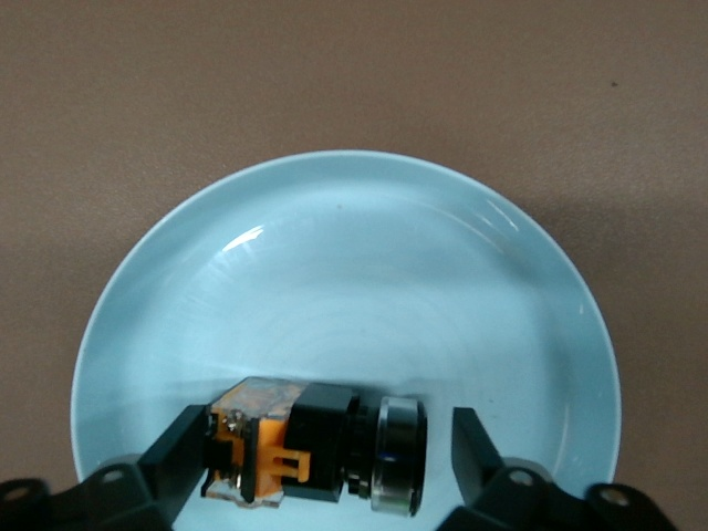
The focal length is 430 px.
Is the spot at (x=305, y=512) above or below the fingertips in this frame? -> The spot at (x=305, y=512) appears below the fingertips in the frame.
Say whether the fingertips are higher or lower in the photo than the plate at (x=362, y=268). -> In the photo, the fingertips appear lower than the plate at (x=362, y=268).
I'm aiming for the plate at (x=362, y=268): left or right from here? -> Right, judging by the image.
